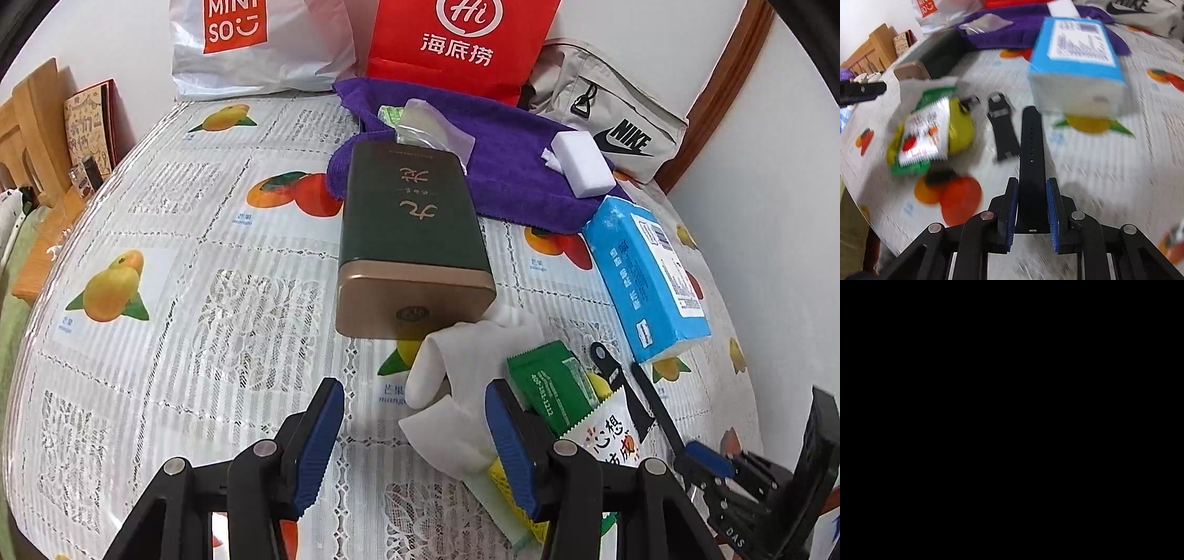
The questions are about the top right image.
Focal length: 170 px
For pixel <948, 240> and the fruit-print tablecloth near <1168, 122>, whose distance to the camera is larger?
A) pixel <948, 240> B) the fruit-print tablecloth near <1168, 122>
B)

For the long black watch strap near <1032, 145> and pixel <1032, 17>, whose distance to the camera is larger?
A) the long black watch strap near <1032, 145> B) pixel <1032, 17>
B)

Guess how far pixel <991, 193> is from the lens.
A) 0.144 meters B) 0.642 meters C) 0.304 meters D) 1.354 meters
A)

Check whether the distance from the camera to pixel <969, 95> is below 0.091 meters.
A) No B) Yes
A)

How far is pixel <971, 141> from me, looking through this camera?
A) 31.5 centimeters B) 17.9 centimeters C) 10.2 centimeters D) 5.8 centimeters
B)

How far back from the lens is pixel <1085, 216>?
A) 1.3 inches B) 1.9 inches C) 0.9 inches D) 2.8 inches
D)

